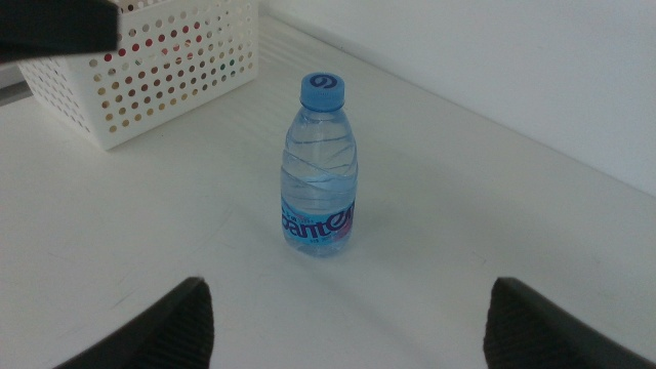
Input: Please work out how wide the bottle located at x=320, y=154 is. Give it in centimetres. Round it.
Output: ~6 cm.
Input: Distance of the bottle located at x=320, y=154 from the lens? Give it in centimetres. Round it.
Output: ~34 cm.
